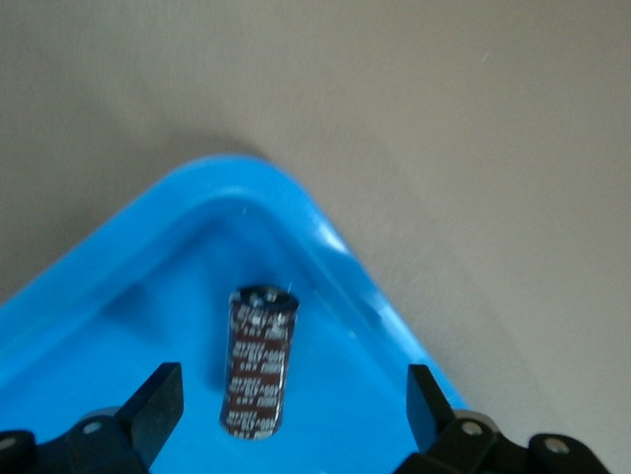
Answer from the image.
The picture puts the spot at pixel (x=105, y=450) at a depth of 9.7cm.
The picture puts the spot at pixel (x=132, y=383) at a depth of 17.6cm.
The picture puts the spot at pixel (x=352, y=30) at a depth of 15.9cm.
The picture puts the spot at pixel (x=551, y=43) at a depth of 17.5cm.
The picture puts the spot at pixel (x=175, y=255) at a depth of 16.5cm.
